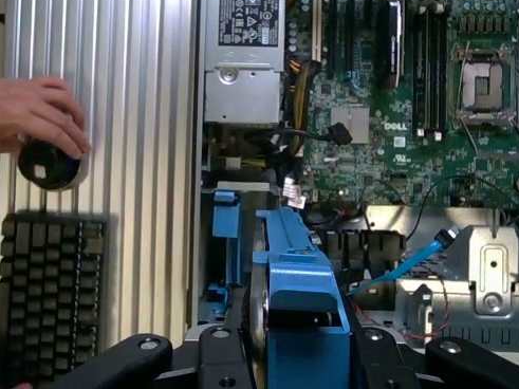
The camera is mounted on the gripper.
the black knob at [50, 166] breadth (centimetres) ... 6.6
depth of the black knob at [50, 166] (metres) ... 0.475
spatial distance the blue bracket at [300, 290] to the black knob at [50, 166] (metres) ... 0.445
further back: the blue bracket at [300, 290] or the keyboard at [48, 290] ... keyboard
